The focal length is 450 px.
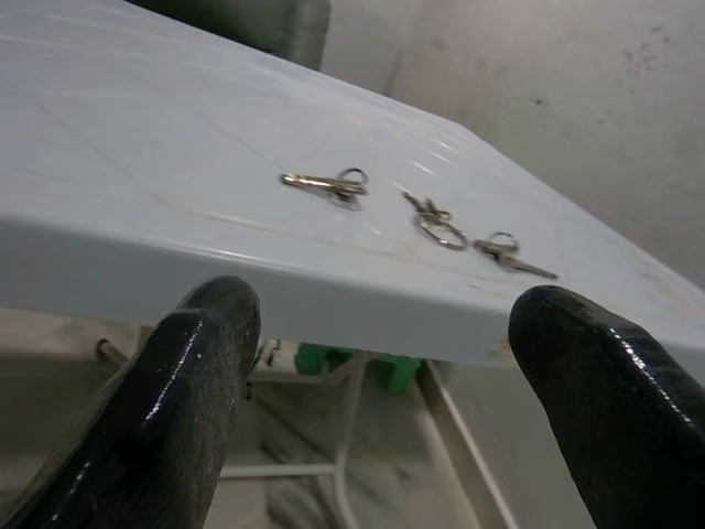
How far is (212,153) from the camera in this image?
30.9 cm

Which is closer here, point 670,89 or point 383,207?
point 383,207

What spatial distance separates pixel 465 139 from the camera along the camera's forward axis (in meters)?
0.846

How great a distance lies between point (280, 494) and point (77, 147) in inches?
33.50

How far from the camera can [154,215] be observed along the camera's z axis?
0.214 m

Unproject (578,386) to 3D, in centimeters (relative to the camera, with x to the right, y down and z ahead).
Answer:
(3.9, 2.1, 7.9)

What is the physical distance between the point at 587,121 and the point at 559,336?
105.2 centimetres

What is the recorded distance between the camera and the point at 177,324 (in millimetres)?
73

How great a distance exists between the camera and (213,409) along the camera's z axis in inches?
2.91

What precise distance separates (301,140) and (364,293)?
0.235 metres

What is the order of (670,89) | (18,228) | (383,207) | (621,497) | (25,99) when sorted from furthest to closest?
(670,89)
(383,207)
(25,99)
(18,228)
(621,497)

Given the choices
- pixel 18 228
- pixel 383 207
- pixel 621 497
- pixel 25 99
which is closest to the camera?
pixel 621 497

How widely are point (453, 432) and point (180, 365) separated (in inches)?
47.83

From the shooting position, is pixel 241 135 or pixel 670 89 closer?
pixel 241 135

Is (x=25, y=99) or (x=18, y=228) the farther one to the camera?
(x=25, y=99)

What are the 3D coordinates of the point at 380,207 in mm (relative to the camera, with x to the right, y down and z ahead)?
(17, -44, 346)

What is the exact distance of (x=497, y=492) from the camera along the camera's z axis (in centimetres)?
101.4

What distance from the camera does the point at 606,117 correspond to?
93.7cm

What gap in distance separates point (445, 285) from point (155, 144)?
0.202 meters

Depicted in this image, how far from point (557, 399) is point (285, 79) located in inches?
27.14

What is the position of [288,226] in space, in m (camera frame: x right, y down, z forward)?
(-0.040, -0.023, 0.259)

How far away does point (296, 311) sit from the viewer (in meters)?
0.223

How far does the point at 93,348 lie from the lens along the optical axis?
3.409 feet
